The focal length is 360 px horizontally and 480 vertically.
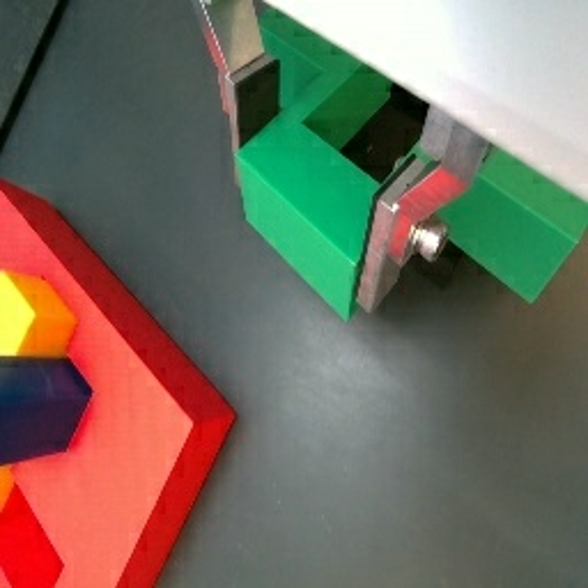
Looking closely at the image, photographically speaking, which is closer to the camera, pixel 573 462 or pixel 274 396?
pixel 573 462

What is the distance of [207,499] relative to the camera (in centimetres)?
23.7

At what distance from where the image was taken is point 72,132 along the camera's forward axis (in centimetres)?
32.1

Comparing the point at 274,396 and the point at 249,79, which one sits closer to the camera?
the point at 249,79

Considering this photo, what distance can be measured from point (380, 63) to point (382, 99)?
0.141 m

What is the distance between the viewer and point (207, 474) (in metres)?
0.237

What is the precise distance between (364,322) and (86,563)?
0.188m

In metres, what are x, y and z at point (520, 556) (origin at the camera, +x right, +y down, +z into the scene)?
(0.118, 0.099, 0.180)

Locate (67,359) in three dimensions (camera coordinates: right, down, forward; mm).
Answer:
(-135, 29, 219)

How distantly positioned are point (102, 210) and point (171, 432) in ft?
0.585

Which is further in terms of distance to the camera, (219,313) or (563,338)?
(219,313)

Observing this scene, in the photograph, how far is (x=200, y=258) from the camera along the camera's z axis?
0.857ft

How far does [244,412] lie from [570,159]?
206 millimetres

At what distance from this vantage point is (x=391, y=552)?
0.652 feet

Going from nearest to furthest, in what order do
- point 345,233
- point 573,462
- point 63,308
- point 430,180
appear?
point 430,180
point 345,233
point 573,462
point 63,308

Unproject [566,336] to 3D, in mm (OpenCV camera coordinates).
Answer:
(145, 16, 185)

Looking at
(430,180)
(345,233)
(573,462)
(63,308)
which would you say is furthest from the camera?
(63,308)

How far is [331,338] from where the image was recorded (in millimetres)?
224

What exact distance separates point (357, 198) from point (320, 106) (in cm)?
5.0

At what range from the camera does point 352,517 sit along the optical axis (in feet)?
0.681

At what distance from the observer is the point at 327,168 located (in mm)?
150

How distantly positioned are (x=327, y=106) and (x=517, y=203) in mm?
89

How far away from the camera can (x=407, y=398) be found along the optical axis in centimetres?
20.6
